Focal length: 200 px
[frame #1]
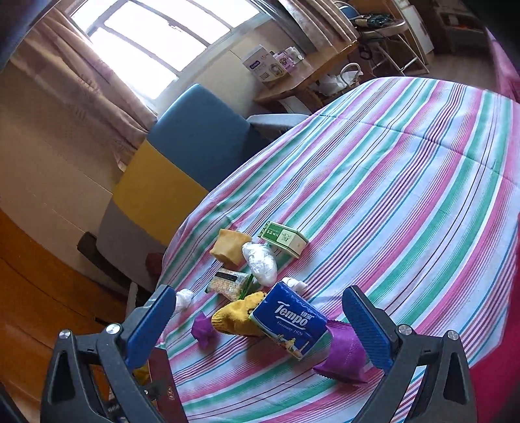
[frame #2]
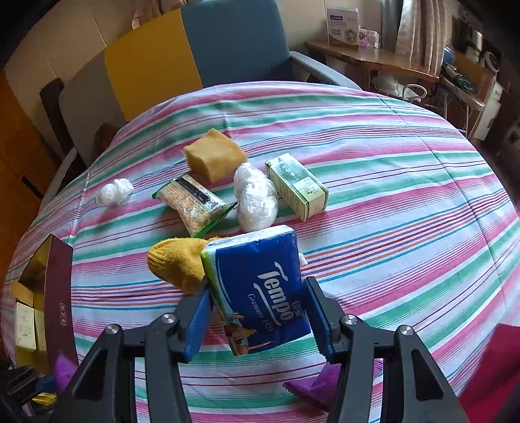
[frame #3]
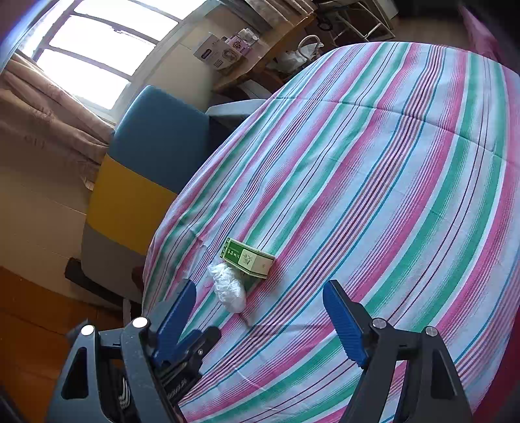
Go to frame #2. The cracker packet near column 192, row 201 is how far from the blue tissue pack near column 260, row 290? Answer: That's roughly 14.3cm.
